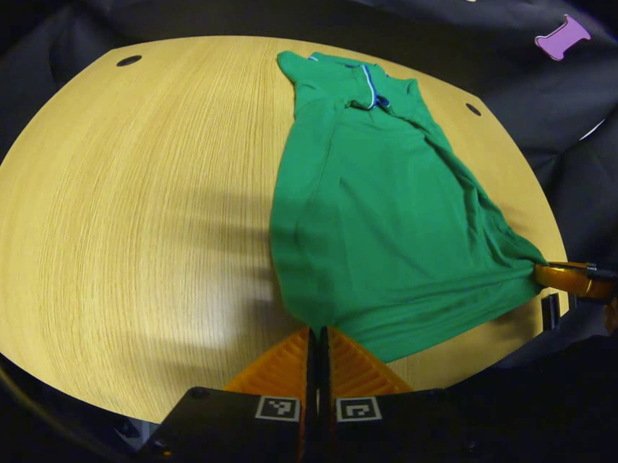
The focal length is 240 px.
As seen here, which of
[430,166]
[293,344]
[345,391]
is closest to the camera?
[345,391]

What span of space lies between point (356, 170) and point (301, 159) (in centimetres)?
5.7

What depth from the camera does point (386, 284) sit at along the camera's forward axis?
182 millimetres

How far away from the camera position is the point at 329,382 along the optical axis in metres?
0.081

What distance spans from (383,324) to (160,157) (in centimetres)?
26.5

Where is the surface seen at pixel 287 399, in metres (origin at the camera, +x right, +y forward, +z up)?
(-0.008, 0.065, -0.071)

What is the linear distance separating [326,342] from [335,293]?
5.7 centimetres

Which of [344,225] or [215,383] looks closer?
[215,383]

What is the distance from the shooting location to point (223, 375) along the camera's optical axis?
0.132m

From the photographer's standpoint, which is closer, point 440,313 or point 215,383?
point 215,383

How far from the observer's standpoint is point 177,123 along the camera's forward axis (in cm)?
19.6

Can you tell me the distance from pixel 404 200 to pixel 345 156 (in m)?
0.079

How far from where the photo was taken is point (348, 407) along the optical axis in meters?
0.059

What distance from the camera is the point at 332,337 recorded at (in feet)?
0.395

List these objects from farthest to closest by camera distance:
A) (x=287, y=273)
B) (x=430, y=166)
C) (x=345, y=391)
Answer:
(x=430, y=166) > (x=287, y=273) > (x=345, y=391)

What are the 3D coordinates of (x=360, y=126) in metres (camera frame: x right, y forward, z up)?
(0.061, 0.245, 0.142)

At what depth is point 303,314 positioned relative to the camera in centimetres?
15.7

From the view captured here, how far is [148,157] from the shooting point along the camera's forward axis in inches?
6.99

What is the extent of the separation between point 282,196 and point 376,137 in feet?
0.483

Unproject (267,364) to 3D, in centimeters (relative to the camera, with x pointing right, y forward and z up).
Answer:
(-2.0, 9.4, -7.3)

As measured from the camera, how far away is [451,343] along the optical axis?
17.6 cm

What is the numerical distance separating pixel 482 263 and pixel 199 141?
33.5cm
